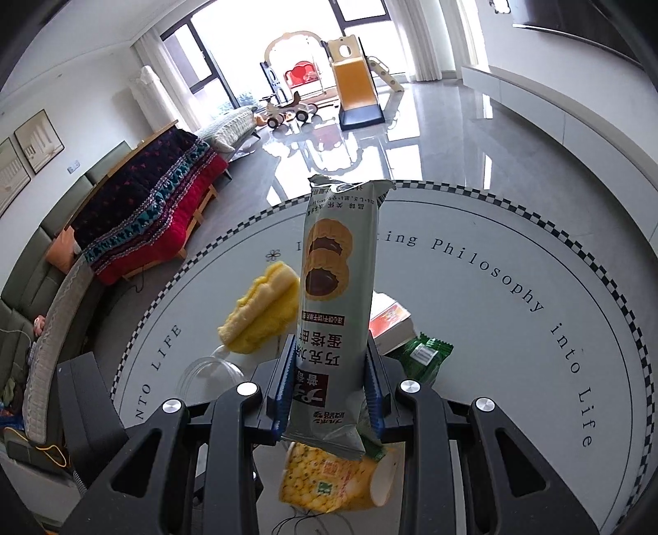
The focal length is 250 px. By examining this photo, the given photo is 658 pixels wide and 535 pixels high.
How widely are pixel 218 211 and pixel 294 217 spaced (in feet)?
4.320

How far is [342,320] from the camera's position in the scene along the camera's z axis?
9.3cm

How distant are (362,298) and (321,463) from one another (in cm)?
13.5

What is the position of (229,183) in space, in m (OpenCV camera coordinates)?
(-0.749, -0.712, 1.727)

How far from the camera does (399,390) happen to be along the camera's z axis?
0.243 feet

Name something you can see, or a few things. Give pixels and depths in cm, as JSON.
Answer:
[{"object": "grey biscuit wrapper", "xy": [337, 296], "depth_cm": 9.5}]

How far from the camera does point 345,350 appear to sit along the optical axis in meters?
0.093

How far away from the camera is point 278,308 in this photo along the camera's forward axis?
24.4 cm

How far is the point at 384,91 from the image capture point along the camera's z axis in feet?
7.367

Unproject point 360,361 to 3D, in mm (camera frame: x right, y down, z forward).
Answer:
(13, 33, 96)

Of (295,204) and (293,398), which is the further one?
(295,204)

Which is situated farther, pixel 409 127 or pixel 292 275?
pixel 409 127

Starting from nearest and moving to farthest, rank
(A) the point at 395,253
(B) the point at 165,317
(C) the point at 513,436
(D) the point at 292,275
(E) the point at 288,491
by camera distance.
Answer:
(C) the point at 513,436 → (E) the point at 288,491 → (D) the point at 292,275 → (A) the point at 395,253 → (B) the point at 165,317

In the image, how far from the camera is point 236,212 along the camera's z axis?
140.1 centimetres

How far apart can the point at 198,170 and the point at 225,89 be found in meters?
2.214

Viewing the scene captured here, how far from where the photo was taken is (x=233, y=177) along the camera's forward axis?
1.787 metres

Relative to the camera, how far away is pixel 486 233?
261mm

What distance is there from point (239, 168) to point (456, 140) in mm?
1638
